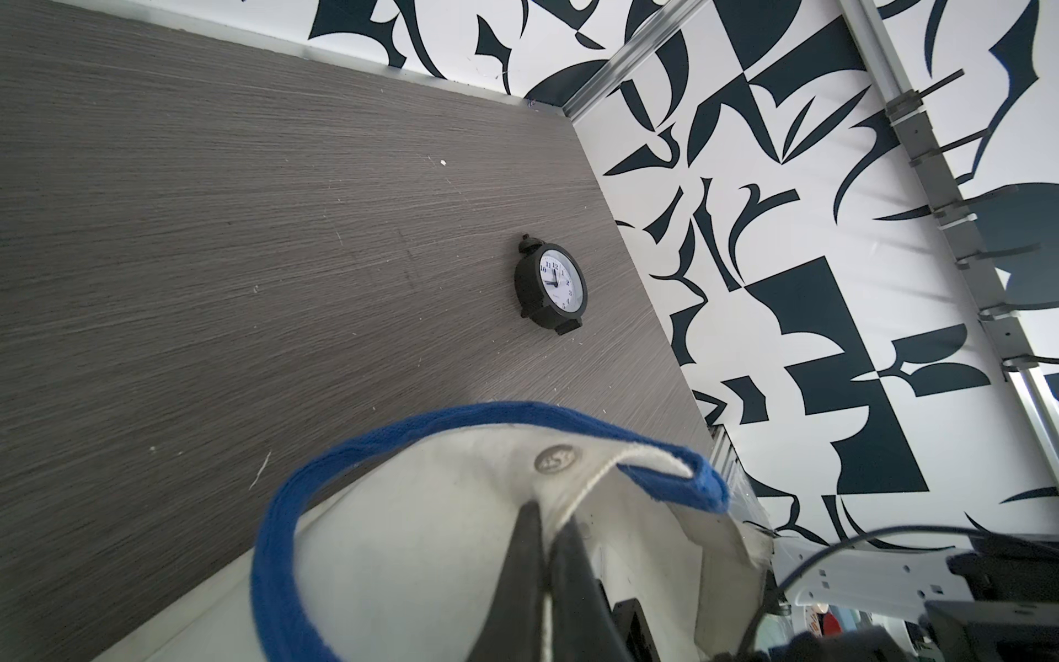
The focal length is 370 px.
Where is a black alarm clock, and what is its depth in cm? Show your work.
Position in the image: (549, 281)
Endpoints: (545, 328), (556, 244)
Size in the image = √((556 - 545)² + (328 - 244)²) = 85 px
Real size ≈ 10.9 cm
Depth = focal length × real size / size in the image = 370 × 10.9 / 85 = 47.4 cm
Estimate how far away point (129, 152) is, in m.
0.256
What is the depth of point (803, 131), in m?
0.605
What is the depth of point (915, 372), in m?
0.597
